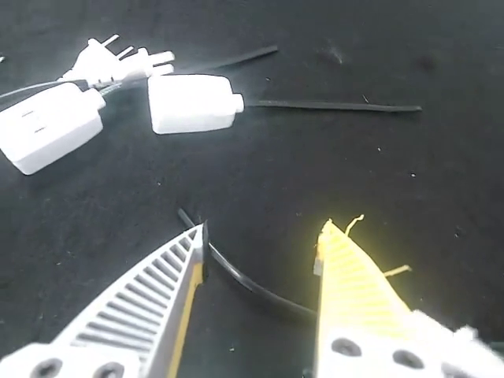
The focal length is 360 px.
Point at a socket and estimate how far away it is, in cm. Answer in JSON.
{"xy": [193, 102], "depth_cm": 21.8}
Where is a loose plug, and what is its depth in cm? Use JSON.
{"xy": [116, 61], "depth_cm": 22.7}
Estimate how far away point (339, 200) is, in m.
0.23
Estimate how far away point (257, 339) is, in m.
0.18
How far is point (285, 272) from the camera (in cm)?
20.0
